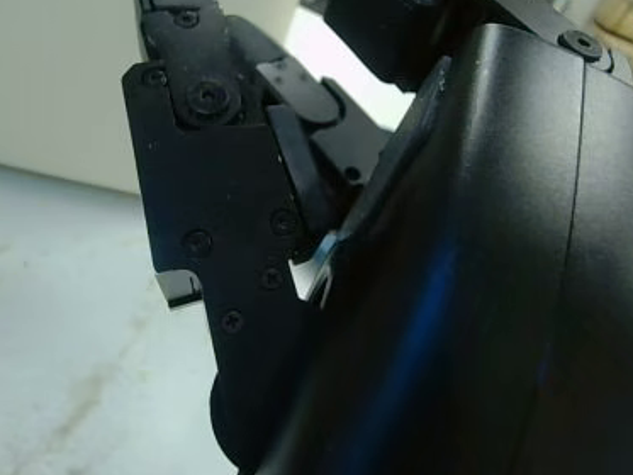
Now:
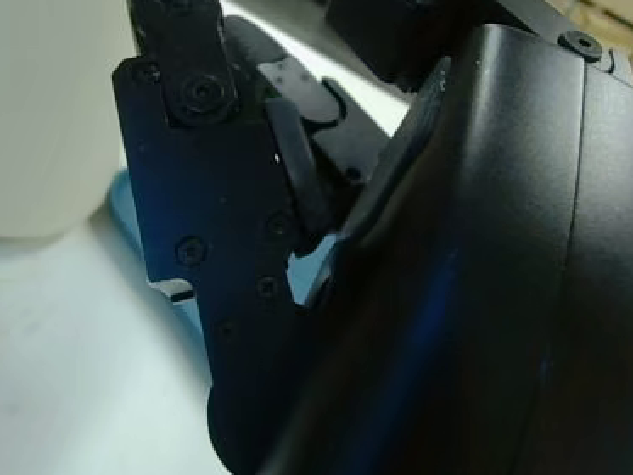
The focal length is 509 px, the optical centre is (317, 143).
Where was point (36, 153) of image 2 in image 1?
hidden
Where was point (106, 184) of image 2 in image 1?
hidden
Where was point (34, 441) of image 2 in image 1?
hidden
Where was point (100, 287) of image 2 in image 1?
hidden
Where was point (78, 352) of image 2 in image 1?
hidden
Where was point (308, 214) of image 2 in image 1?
on the gripper
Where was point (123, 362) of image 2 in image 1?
hidden
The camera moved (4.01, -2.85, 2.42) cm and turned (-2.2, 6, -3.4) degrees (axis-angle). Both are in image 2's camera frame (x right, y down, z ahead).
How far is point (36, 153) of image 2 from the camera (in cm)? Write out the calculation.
Match in image 1: hidden, so can't triangulate
Estimated depth ≈ 20.1 cm
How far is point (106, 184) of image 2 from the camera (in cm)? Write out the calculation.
Match in image 1: hidden, so can't triangulate
Estimated depth ≈ 25.1 cm
